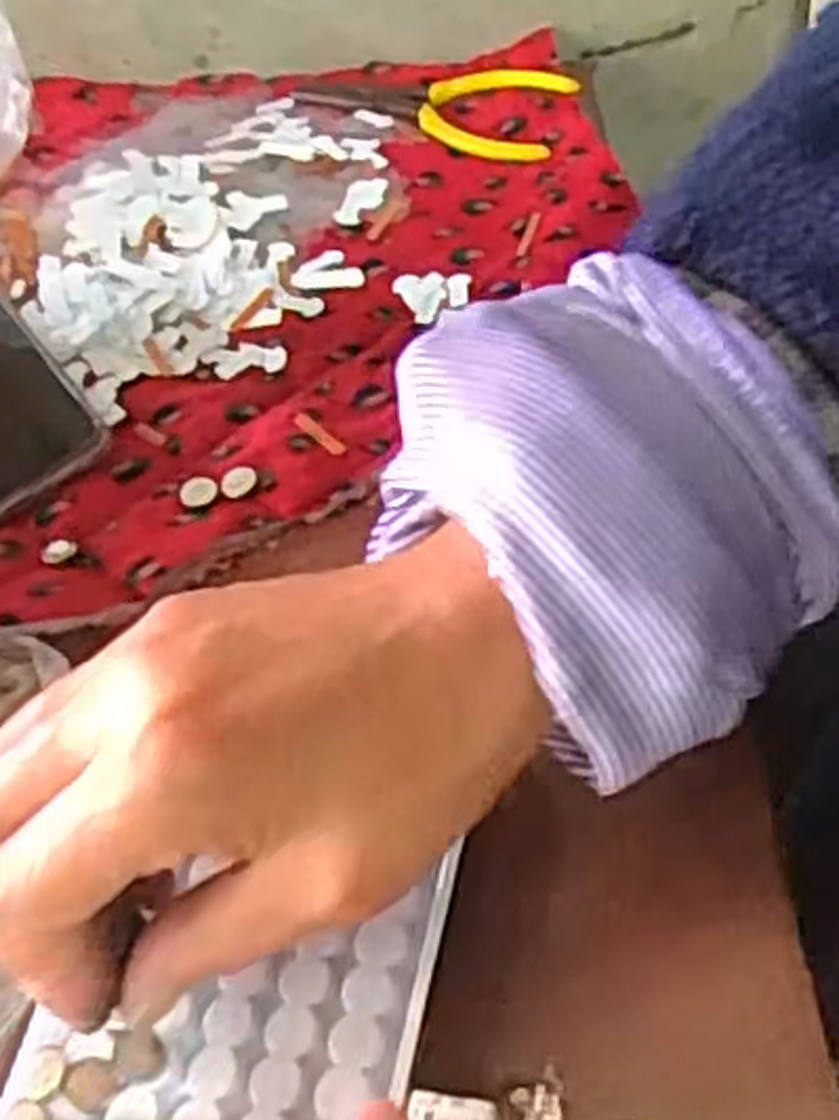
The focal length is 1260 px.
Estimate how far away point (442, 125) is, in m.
0.547
